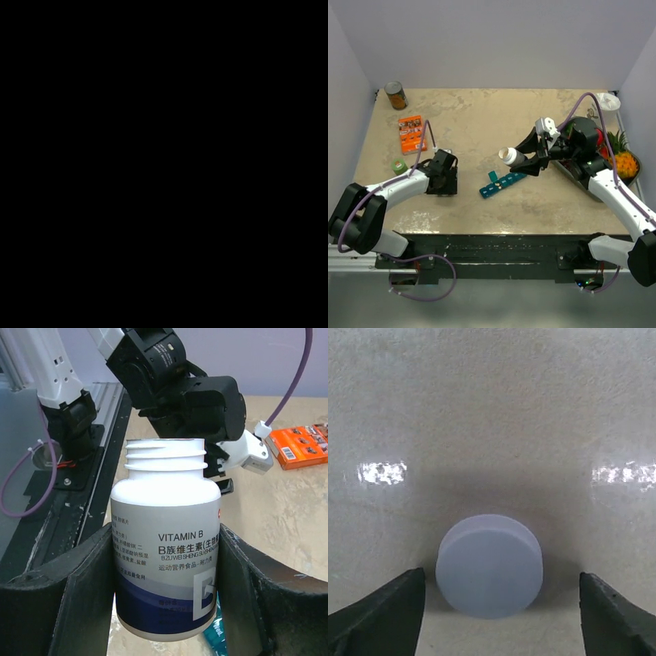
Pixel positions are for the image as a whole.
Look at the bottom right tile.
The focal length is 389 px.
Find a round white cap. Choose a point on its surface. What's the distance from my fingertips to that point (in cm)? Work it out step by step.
Where the fingertips would meet: pixel (500, 581), depth ≈ 14.8 cm
Round white cap: pixel (490, 565), depth ≈ 13.9 cm
Ahead = object depth − fingertip depth = 13.9 − 14.8 = -0.9 cm
Right of the fingertips ≈ -0.3 cm
Down from the fingertips ≈ -0.7 cm
Total distance = √(ahead² + right² + down²) = √((-0.9)² + (-0.3)² + (-0.7)²) = 1.2 cm
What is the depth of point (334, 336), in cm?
11.8
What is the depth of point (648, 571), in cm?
15.4
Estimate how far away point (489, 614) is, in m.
0.145
